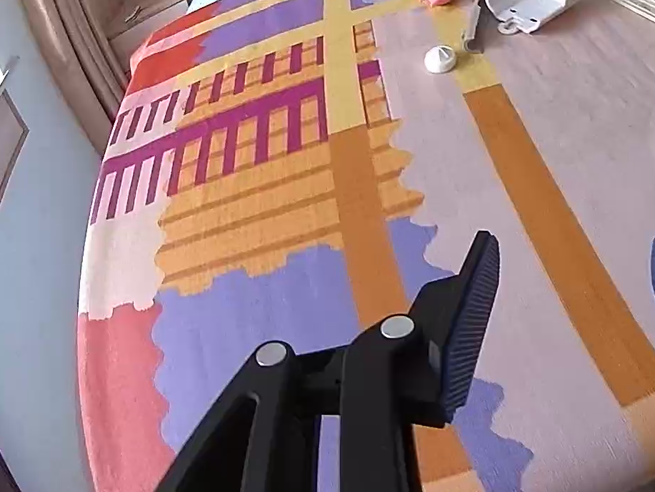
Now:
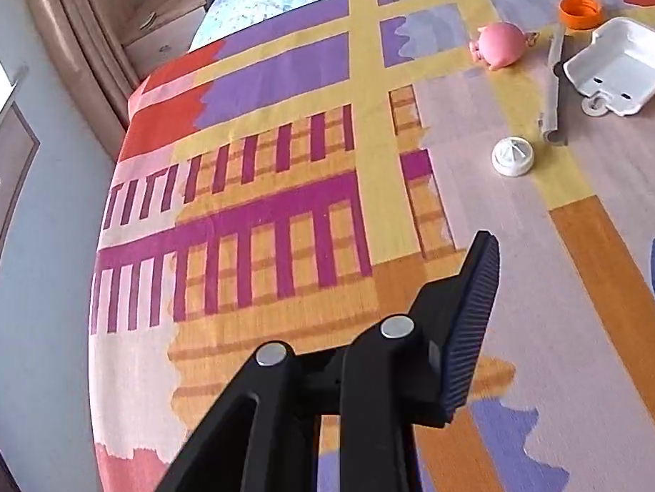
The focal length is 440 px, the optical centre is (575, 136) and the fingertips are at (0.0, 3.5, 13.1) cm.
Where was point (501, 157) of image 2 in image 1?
[431, 59]
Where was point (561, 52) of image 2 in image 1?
out of view
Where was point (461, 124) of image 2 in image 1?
[405, 43]
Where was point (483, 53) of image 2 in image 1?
out of view
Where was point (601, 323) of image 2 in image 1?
[493, 164]
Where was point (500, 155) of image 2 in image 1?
[430, 58]
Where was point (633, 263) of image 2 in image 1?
[522, 125]
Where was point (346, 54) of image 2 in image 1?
[321, 4]
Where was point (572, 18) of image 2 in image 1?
out of view
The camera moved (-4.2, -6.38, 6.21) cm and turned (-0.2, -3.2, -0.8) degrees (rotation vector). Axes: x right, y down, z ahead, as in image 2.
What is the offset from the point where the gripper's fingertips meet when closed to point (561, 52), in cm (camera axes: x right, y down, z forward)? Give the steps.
Same point in image 1: out of view, so can't triangulate
Depth by eye ≈ 27.0 cm
Right of the camera = (x - centre x) * depth / focal length = (561 - 575) * 27.0 / 440 = -0.9 cm
Down from the camera = (y - centre y) * depth / focal length = (52 - 136) * 27.0 / 440 = -5.2 cm
From the fingertips = (right, down, depth) - fingertips = (-0.9, -5.2, 27.0) - (0.0, 3.5, 13.1) = (-0.9, -8.7, 13.9) cm
Between the fingers? no
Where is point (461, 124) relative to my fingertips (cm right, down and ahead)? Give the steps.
Same point in image 1: (405, 43)
Lens distortion: too large to triangulate
Depth by eye ≈ 24.1 cm
Right of the camera ≈ -6.4 cm
Down from the camera ≈ -0.7 cm
From the fingertips = (right, down, depth) - fingertips = (-6.4, -0.7, 24.1) - (0.0, 3.5, 13.1) = (-6.4, -4.2, 11.0) cm
Between the fingers? no
